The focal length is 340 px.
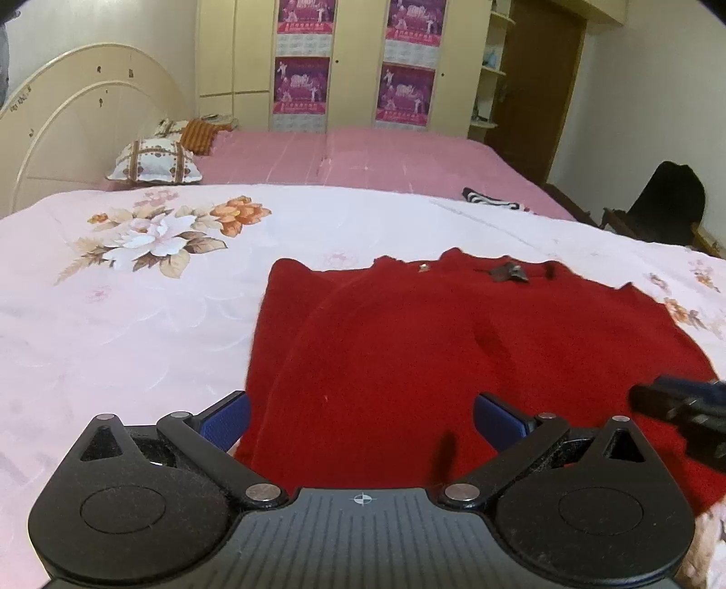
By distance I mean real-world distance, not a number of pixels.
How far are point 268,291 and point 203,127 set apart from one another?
173.7 cm

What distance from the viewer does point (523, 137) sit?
2618mm

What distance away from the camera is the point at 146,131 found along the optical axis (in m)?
1.268

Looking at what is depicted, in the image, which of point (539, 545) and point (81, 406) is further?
point (81, 406)

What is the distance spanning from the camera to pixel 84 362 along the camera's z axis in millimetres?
183

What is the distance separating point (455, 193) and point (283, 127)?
1.665m

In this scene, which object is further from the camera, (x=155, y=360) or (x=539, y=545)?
(x=155, y=360)

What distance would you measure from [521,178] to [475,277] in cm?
133.3

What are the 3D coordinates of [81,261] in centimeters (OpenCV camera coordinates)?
(-29.6, -5.4, 25.9)

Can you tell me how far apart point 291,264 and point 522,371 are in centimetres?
16.9

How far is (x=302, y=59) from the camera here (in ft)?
5.861

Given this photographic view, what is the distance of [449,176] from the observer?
1176 millimetres

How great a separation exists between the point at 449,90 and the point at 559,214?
1.560 m

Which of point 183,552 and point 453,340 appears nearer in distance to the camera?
point 183,552

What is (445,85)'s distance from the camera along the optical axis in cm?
198.1

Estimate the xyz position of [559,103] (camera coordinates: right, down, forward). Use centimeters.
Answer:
(182.1, -197.9, 236.7)

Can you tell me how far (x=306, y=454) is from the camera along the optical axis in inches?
5.63

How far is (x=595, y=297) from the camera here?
275 mm

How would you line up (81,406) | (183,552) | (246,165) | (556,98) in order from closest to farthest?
(183,552)
(81,406)
(246,165)
(556,98)

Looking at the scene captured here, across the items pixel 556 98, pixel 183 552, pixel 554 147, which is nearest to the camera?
pixel 183 552

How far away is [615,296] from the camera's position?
282 millimetres

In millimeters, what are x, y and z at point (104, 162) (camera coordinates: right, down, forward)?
(-1092, -628, 996)

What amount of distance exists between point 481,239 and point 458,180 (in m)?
0.914
